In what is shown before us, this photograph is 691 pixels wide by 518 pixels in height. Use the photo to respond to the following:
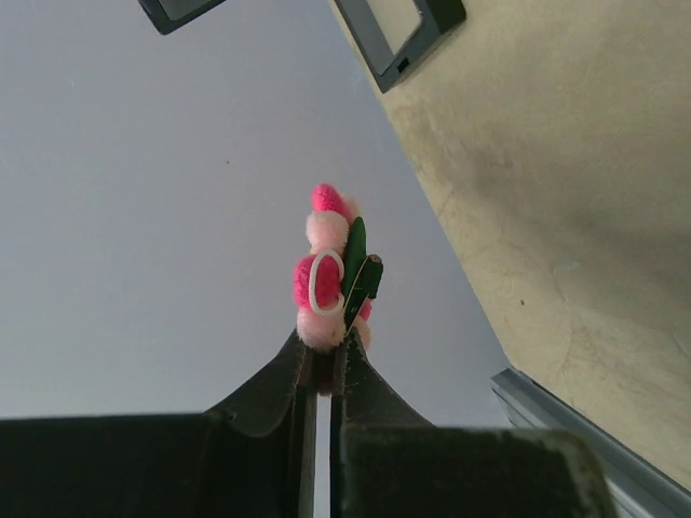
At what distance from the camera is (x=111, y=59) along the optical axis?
22.9 cm

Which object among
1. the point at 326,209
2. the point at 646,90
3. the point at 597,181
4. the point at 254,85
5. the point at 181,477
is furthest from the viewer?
the point at 254,85

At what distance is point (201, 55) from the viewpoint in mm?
234

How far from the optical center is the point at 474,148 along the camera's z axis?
15.8 centimetres

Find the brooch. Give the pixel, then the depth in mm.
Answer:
(324, 275), 120 mm

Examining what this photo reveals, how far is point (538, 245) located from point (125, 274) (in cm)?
22.8

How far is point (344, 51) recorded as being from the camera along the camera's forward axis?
0.795 ft

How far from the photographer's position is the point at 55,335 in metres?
0.252

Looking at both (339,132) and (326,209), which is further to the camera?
(339,132)

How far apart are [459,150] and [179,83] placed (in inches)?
6.51

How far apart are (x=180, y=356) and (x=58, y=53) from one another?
18.5 cm

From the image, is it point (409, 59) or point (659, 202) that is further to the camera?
point (409, 59)

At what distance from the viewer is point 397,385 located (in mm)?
290

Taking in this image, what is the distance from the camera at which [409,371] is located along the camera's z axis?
289mm

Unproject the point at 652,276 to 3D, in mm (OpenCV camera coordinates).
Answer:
(78, 4, 108)

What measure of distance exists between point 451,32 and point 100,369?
0.879 feet

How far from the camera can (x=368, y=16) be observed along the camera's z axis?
160 millimetres

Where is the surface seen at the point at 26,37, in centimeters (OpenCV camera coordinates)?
(-17.3, -12.0, 22.1)
